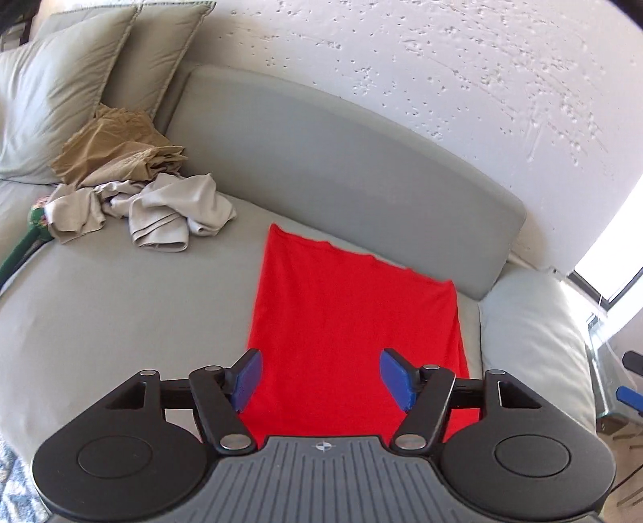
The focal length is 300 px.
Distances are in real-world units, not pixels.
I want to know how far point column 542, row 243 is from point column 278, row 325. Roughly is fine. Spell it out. Seventy-eight centimetres.
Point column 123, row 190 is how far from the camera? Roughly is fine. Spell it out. Forty-one centimetres.
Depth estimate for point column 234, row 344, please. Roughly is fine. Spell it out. Thirty-six centimetres.
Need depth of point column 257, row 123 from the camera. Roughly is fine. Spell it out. Fifty-six centimetres.
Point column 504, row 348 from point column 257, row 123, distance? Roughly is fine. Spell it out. Sixty-nine centimetres.
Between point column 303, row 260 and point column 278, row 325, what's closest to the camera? Point column 278, row 325.
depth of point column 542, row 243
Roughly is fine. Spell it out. Seventy centimetres.
